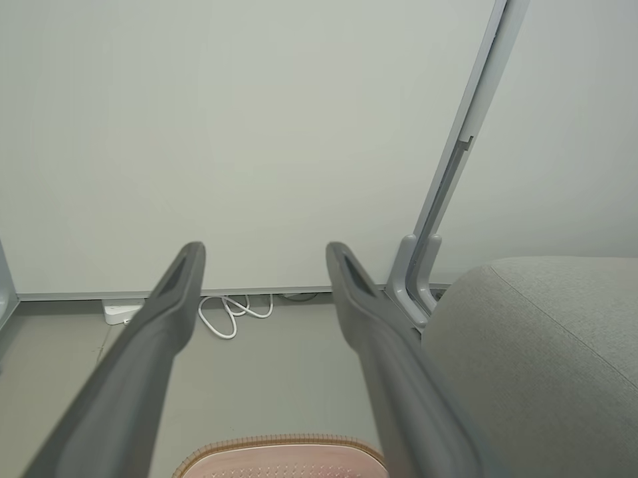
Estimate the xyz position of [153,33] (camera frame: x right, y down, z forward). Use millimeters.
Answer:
(-273, -343, 488)

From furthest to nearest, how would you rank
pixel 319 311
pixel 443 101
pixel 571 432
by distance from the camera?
1. pixel 319 311
2. pixel 443 101
3. pixel 571 432

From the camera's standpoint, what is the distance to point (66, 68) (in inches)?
18.41

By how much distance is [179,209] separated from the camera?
65.1 cm

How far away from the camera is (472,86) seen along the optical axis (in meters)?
0.73

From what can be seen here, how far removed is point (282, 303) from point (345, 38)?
65.6 centimetres

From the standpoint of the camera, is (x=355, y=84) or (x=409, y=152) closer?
(x=355, y=84)

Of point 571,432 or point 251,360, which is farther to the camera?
point 251,360

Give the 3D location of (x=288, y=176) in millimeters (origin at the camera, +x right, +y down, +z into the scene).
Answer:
(-65, -136, 696)

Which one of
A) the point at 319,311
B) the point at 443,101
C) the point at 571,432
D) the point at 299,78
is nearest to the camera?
the point at 571,432

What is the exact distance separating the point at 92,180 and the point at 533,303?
783 mm

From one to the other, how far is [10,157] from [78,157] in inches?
4.57

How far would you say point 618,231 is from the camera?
3.840 feet

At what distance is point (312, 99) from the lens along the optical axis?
2.072 ft

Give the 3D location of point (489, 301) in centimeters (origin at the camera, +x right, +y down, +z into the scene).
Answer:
(27.7, 10.1, 56.6)

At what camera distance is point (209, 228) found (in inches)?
27.34

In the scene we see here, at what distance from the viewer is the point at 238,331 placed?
0.79 meters

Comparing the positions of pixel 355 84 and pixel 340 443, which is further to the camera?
pixel 355 84

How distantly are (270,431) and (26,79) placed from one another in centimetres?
74.8

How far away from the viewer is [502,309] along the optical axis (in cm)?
54.2

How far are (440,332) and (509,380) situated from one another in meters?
0.15

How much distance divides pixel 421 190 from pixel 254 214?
0.41 m

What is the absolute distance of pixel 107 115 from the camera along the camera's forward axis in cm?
52.2
